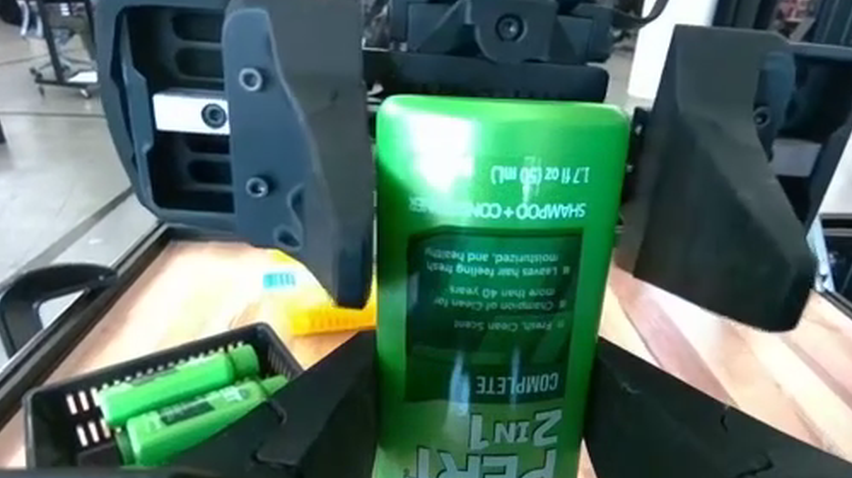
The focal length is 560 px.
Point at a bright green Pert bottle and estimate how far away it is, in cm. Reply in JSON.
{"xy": [501, 168], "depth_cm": 7.4}
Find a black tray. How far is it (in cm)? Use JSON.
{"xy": [69, 432], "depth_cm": 35.2}
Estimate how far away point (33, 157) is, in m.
3.655
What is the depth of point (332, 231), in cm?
7.4
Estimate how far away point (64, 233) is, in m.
2.669
